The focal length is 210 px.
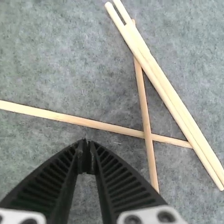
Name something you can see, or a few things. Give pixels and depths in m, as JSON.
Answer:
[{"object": "single chopstick", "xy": [67, 119], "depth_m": 0.149}, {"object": "crossing stick", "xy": [144, 112], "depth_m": 0.178}]

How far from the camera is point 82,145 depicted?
127 millimetres

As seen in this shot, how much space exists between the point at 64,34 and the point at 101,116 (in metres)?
0.069

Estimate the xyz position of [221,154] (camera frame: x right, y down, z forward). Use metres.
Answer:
(0.107, 0.042, 0.211)

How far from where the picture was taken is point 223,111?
223mm

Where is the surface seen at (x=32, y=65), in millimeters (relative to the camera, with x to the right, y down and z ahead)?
(-56, -33, 148)

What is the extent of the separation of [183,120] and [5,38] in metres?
0.157

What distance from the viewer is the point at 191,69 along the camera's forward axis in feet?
0.701

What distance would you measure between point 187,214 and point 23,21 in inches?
7.95

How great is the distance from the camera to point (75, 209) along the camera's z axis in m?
0.143

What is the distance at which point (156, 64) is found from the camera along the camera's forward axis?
18.3cm

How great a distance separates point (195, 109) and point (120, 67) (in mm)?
86

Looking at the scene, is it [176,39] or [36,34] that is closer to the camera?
[36,34]

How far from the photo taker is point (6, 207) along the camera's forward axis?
0.075m

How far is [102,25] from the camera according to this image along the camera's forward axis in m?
0.178

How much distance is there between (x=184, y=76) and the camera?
20.8 centimetres

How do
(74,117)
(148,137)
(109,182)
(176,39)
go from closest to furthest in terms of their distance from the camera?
1. (109,182)
2. (74,117)
3. (148,137)
4. (176,39)

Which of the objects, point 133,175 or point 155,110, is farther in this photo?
point 155,110
